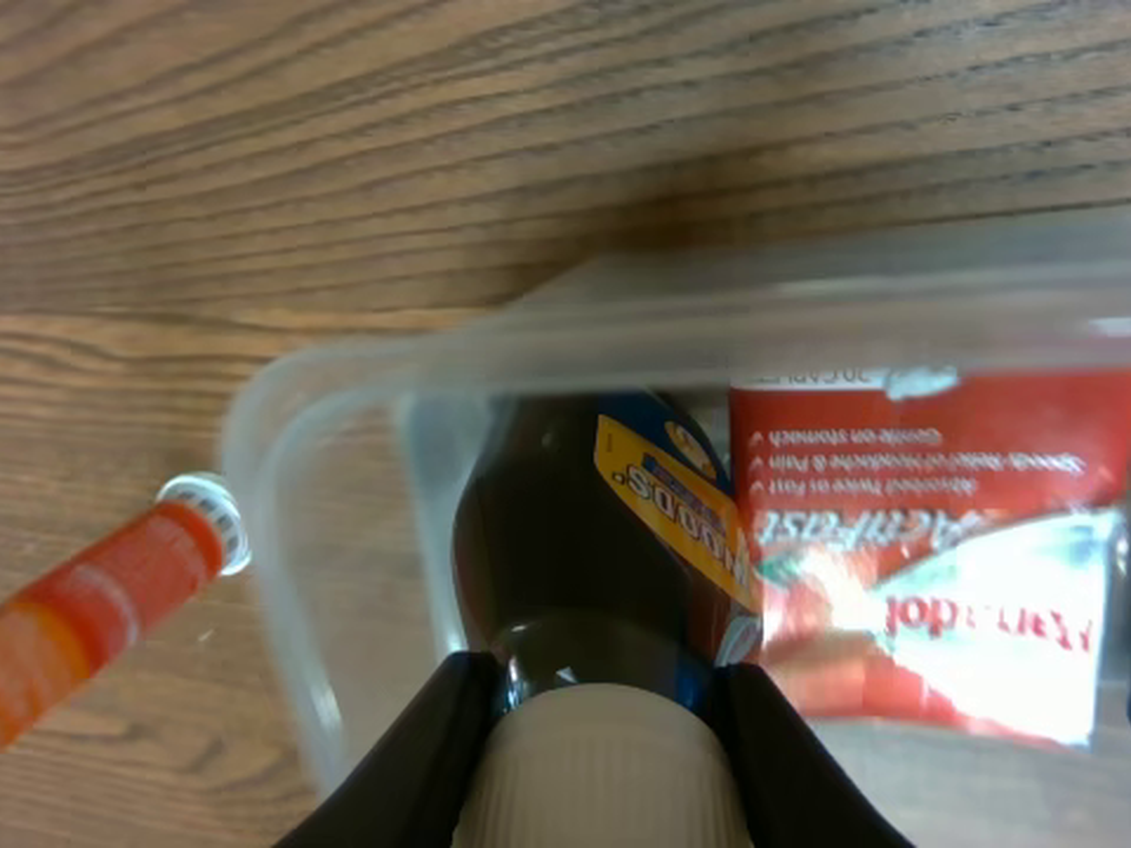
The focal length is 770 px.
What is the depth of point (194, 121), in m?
0.19
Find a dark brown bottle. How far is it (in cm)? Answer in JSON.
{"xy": [606, 592], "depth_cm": 9.8}
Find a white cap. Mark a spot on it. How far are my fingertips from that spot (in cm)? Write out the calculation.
Where the fingertips would meet: pixel (594, 697), depth ≈ 9.5 cm
White cap: pixel (606, 764), depth ≈ 7.4 cm
Forward = object depth − fingertip depth = 7.4 − 9.5 = -2.1 cm
Right of the fingertips ≈ 0.1 cm
Down from the fingertips ≈ -0.1 cm
Total distance = √(forward² + right² + down²) = √((-2.1)² + 0.1² + (-0.1)²) = 2.1 cm
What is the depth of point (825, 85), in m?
0.15
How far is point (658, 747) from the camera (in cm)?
7.6
